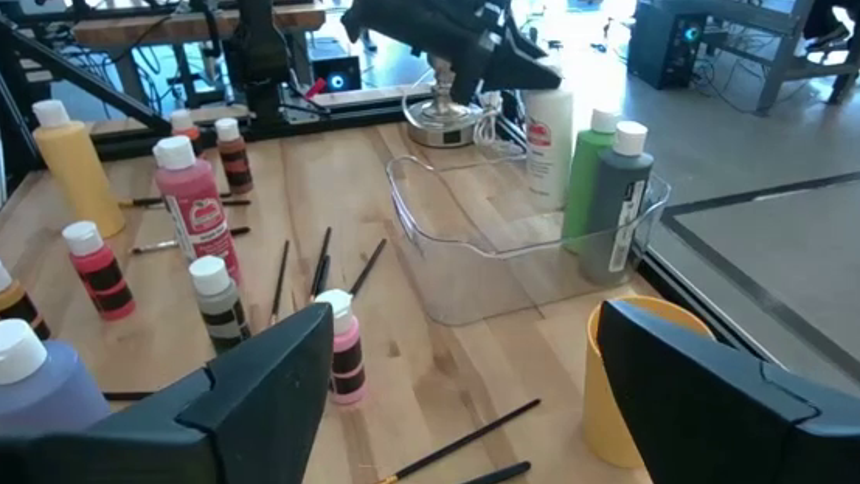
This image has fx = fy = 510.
<question>Longest visible extent of the yellow paint bottle @ (62,137)?</question>
<answer>I'd say 0.161 m.</answer>
<question>The grey bottle @ (624,166) — how wide is it in reality?</question>
<answer>Best guess: 0.043 m.</answer>
